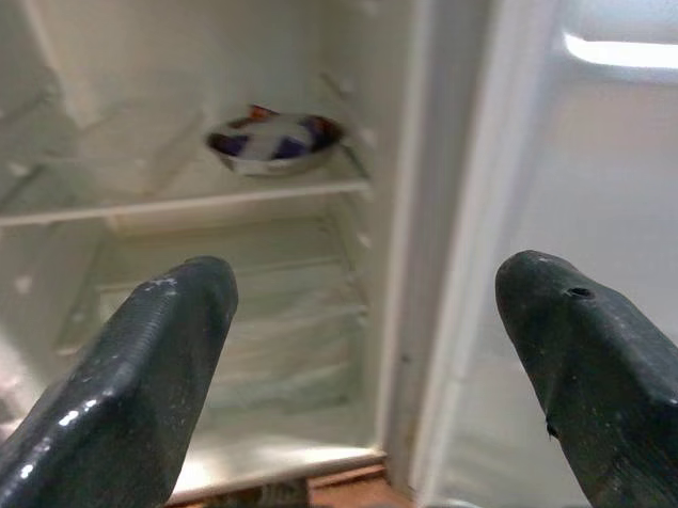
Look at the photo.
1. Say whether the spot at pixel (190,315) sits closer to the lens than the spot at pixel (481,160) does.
yes
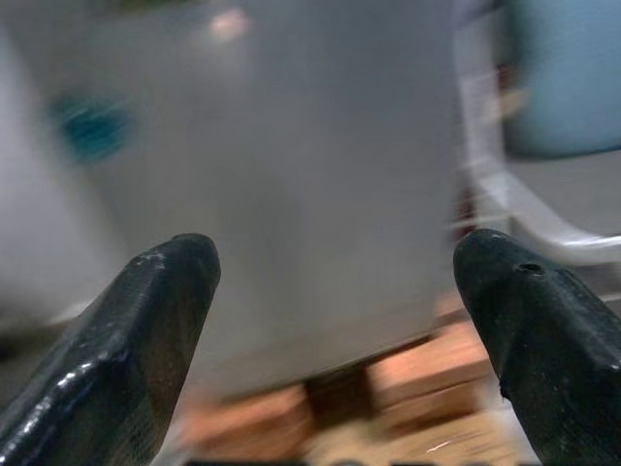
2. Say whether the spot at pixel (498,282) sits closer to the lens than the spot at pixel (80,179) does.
yes
